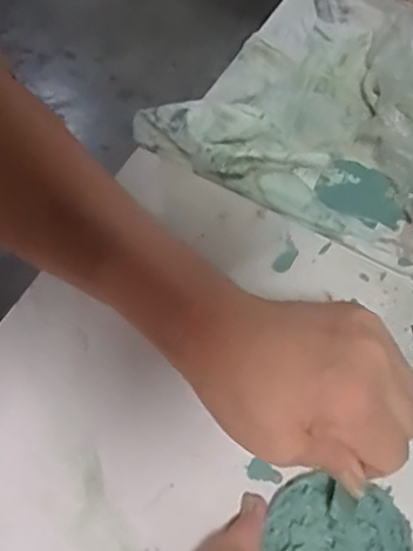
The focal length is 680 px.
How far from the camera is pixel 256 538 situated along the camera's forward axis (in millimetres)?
361

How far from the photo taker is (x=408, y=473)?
40.8 centimetres

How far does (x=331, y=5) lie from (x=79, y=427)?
48.6cm

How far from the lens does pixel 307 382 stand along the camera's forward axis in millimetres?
279

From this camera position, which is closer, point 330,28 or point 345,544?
point 345,544

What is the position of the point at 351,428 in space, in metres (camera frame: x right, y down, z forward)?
(0.061, 0.065, 0.281)

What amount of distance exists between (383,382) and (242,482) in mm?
153

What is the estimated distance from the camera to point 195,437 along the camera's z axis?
0.411 m

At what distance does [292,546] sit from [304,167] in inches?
10.18

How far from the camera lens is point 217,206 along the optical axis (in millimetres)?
492

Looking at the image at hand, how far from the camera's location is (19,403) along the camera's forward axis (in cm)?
41.6

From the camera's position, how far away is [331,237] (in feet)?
1.598

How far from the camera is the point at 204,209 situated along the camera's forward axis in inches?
19.39

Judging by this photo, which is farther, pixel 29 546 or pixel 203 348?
pixel 29 546

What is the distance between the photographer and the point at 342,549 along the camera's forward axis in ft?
1.216

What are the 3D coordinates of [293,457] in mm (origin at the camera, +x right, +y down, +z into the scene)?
(39, 81, 297)

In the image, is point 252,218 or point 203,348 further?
point 252,218

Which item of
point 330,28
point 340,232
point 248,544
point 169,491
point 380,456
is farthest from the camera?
point 330,28

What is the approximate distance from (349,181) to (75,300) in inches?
9.37

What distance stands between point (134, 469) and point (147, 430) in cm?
2.5

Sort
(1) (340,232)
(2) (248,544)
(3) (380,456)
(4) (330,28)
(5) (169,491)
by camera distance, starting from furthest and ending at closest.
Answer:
(4) (330,28), (1) (340,232), (5) (169,491), (2) (248,544), (3) (380,456)

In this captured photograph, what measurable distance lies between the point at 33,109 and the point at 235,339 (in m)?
0.152

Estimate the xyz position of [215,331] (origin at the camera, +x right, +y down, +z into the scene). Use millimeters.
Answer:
(4, 25, 298)
